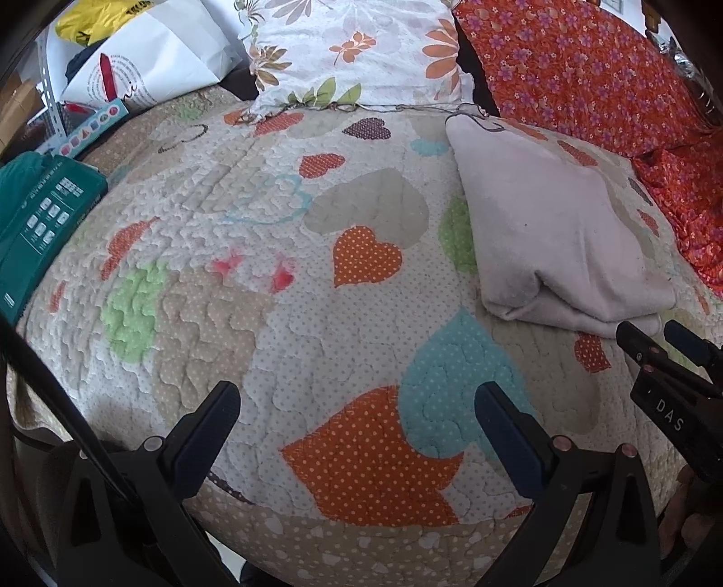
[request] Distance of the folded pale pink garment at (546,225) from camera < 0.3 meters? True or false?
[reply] True
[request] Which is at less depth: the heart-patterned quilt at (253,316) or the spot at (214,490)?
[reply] The spot at (214,490)
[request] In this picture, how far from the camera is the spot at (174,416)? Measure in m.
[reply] ~0.140 meters
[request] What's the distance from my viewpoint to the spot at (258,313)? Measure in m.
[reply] ~0.177 meters
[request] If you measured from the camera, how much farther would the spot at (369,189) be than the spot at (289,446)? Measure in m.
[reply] ~0.127 meters
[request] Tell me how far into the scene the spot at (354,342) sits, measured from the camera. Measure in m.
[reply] ~0.166 meters
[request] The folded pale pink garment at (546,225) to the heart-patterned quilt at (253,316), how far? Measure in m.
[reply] ~0.220 meters
